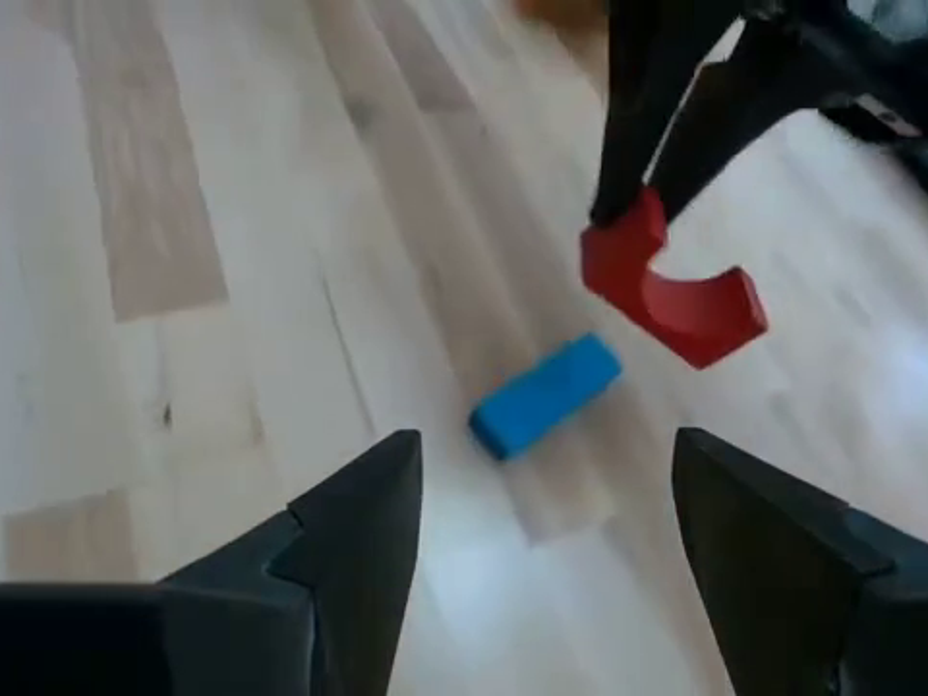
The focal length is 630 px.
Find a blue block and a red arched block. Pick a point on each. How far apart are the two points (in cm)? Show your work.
Blue block: at (569, 377), depth ≈ 28.7 cm
Red arched block: at (702, 316), depth ≈ 22.7 cm
Gap in the image plane ≈ 4.8 cm
Depth gap = 28.7 − 22.7 = 6.0 cm
Distance = √(gap in the image plane² + depth gap²) = √(4.8² + 6.0²) = 7.7 cm
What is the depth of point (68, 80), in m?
0.327
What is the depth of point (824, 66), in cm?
19.7
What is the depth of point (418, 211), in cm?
33.9
